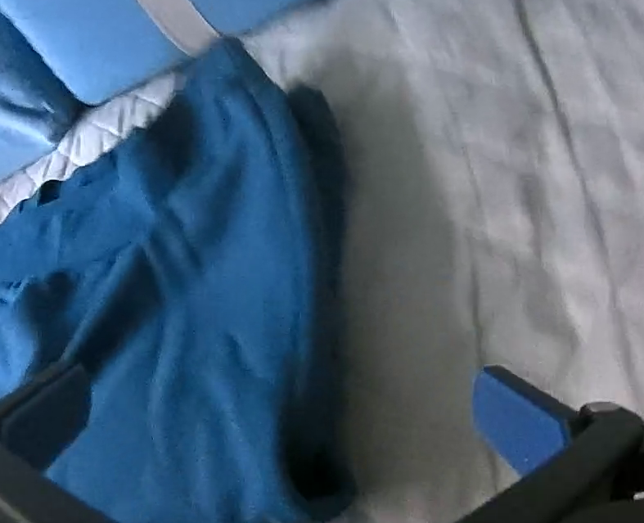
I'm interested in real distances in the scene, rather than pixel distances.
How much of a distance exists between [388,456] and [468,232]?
0.11m

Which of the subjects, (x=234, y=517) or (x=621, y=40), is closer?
(x=234, y=517)

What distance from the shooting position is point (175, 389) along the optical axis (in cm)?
30.4

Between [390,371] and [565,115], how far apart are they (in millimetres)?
156

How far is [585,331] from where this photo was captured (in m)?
0.23

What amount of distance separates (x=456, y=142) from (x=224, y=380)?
0.565ft

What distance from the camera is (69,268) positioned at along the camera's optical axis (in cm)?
44.3

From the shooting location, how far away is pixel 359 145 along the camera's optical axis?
35.9 centimetres

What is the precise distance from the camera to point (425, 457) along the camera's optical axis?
242 millimetres

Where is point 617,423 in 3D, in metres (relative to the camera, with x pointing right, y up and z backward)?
(0.046, -0.026, -0.085)

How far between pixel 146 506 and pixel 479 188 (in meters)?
0.24

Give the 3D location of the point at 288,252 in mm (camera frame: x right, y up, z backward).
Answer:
(-17, 5, -312)

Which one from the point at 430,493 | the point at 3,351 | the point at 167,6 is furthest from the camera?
the point at 167,6

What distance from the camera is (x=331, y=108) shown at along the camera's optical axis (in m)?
0.39

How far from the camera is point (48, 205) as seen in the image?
0.51m

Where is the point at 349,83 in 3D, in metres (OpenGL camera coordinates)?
(0.019, 0.117, -0.393)

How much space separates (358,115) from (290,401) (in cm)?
19.1

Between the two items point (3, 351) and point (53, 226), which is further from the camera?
point (53, 226)

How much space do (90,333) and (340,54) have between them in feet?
0.83

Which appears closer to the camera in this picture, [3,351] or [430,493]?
[430,493]

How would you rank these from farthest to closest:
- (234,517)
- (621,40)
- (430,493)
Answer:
(621,40) → (234,517) → (430,493)

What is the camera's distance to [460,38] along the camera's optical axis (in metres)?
0.35

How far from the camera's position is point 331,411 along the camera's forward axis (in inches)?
10.75
